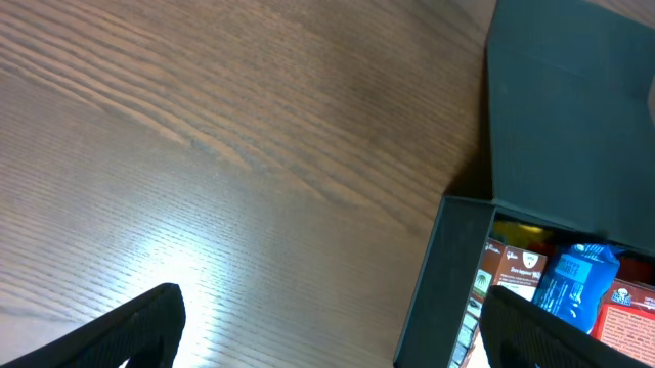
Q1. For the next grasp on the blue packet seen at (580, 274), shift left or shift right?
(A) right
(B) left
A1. A

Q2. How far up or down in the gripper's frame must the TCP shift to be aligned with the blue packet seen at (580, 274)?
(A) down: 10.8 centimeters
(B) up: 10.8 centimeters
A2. A

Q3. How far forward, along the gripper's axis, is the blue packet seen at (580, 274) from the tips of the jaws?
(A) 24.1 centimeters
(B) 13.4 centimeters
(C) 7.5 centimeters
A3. B

